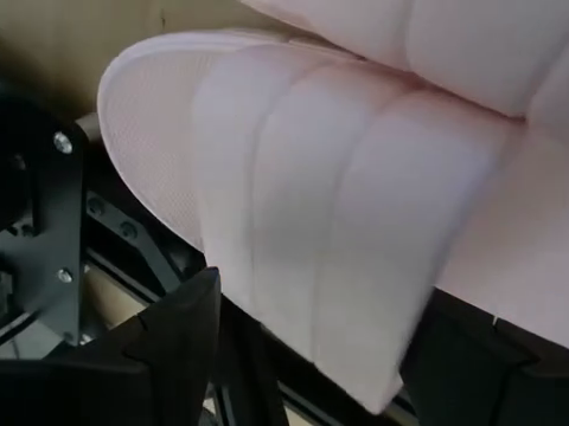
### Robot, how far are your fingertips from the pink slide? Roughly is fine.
4 cm

